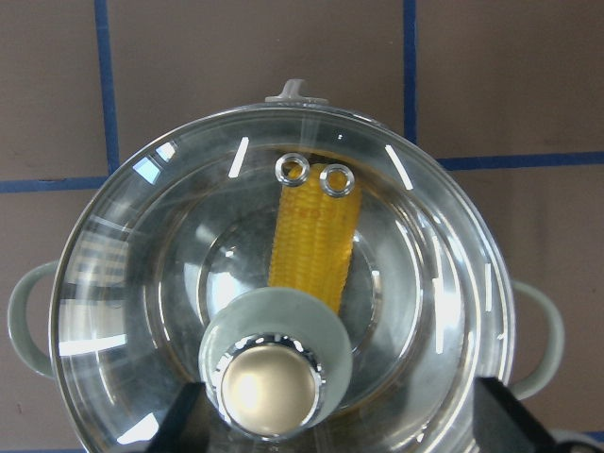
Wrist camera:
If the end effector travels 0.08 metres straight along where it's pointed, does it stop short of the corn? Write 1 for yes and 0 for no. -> 1
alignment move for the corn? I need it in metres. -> Left 0.006 metres, up 0.052 metres.
